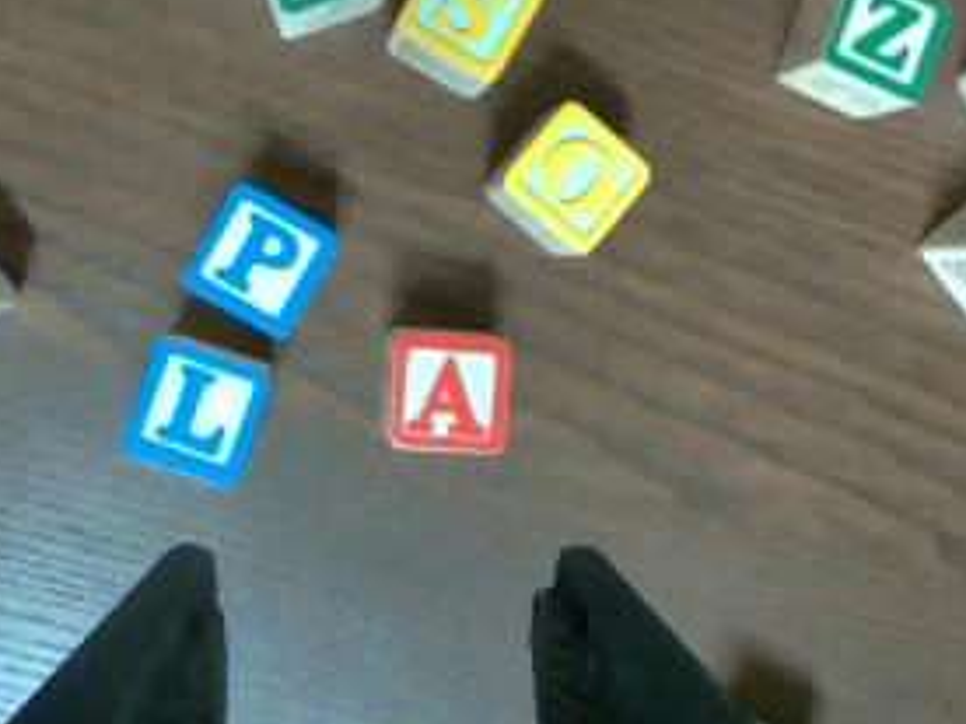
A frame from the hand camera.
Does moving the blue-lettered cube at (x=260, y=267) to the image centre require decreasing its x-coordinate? no
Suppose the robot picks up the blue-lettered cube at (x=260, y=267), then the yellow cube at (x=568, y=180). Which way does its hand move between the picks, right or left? right
